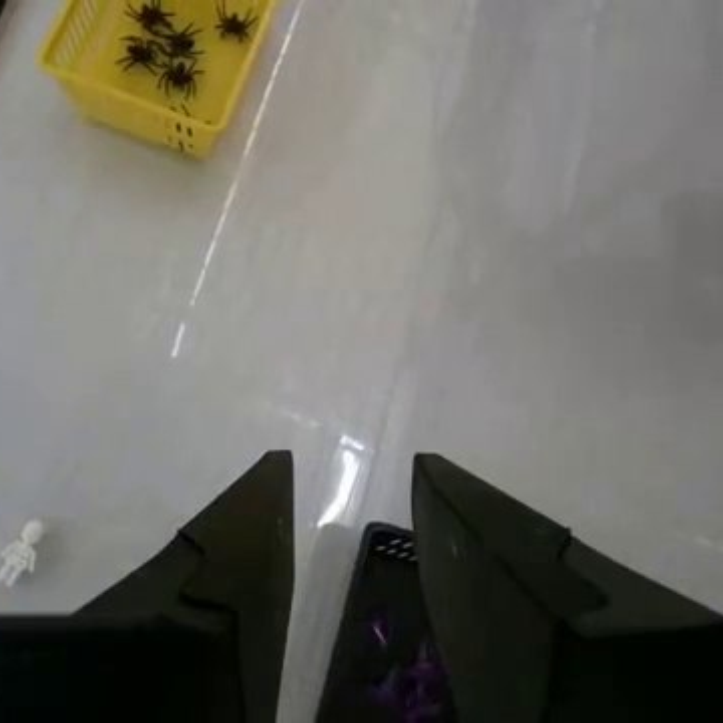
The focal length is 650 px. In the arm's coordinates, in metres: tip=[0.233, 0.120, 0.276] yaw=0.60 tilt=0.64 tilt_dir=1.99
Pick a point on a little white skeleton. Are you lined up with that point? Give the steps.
Little white skeleton: at (21, 555)
Where the gripper would land, going straight down: (253, 532)
Error right in the image ≈ -0.126 m
Error up in the image ≈ -0.013 m
Image right, in the arm's axes = (cos(yaw), sin(yaw)) = (cos(0.60), sin(0.60)) = (0.825, 0.565)
Image up, in the arm's axes = (-sin(yaw), cos(yaw)) = (-0.565, 0.825)
Move = error right × image right + error up × image up = -0.126 × (0.825, 0.565) + (-0.013) × (-0.565, 0.825) = (-0.097, -0.082) m
New position = tip + move = (0.233, 0.120) + (-0.097, -0.082) = (0.136, 0.038) m
Length of the move = √((-0.097)² + (-0.082)²) = 0.127 m
Lined up (within 0.02 m)? 0.127 ≥ 0.02, so no
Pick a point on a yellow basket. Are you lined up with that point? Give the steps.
Yellow basket: at (119, 99)
Where the gripper would land, going straight down: (253, 532)
Error right in the image ≈ -0.085 m
Error up in the image ≈ 0.242 m
Image right, in the arm's axes = (cos(yaw), sin(yaw)) = (cos(0.60), sin(0.60)) = (0.825, 0.565)
Image up, in the arm's axes = (-sin(yaw), cos(yaw)) = (-0.565, 0.825)
Move = error right × image right + error up × image up = -0.085 × (0.825, 0.565) + 0.242 × (-0.565, 0.825) = (-0.207, 0.152) m
New position = tip + move = (0.233, 0.120) + (-0.207, 0.152) = (0.026, 0.272) m
Length of the move = √((-0.207)² + 0.152²) = 0.257 m
Lined up (within 0.02 m)? 0.257 ≥ 0.02, so no
